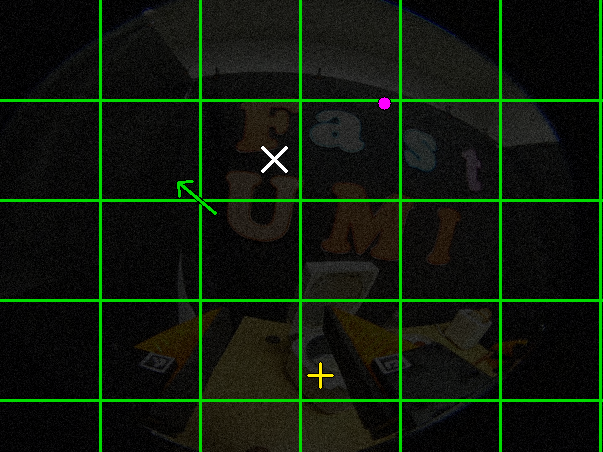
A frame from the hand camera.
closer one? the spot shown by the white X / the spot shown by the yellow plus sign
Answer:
the spot shown by the yellow plus sign
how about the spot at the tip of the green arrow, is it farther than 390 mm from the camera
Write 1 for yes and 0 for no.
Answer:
1
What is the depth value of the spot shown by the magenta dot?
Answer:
720 mm
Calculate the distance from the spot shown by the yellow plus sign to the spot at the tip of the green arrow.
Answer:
953 mm
